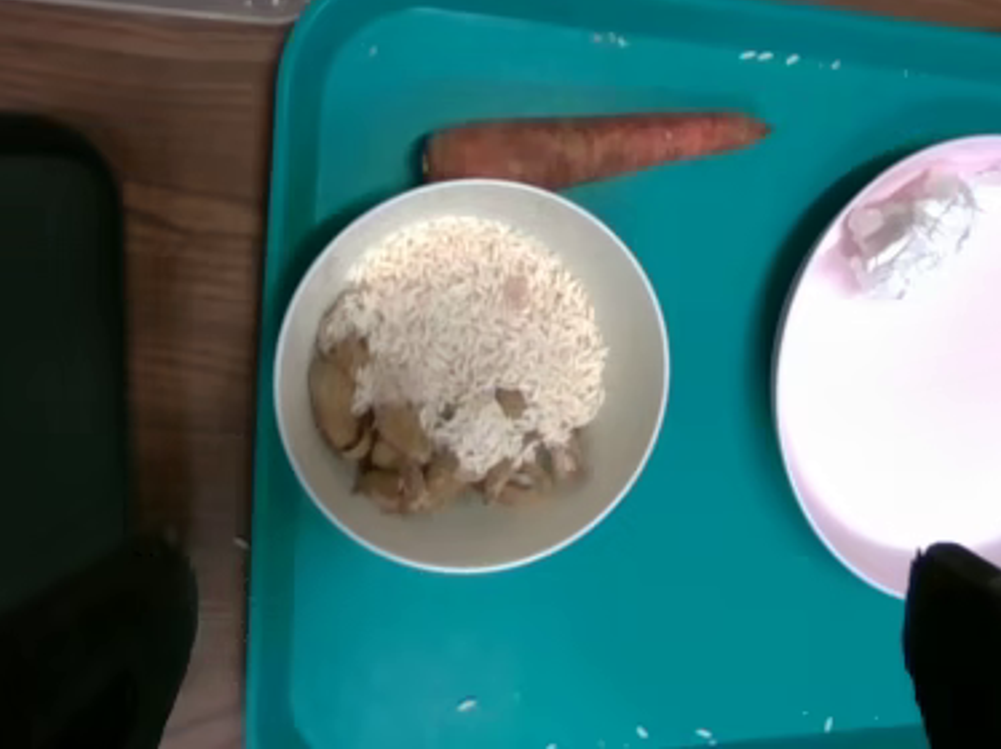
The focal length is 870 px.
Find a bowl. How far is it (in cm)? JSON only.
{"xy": [472, 539], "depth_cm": 27.3}
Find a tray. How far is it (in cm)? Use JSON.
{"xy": [691, 629], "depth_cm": 33.7}
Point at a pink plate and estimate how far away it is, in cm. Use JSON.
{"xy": [970, 397], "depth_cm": 35.8}
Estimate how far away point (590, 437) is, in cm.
29.5
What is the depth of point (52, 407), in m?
0.28
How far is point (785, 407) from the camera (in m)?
0.32
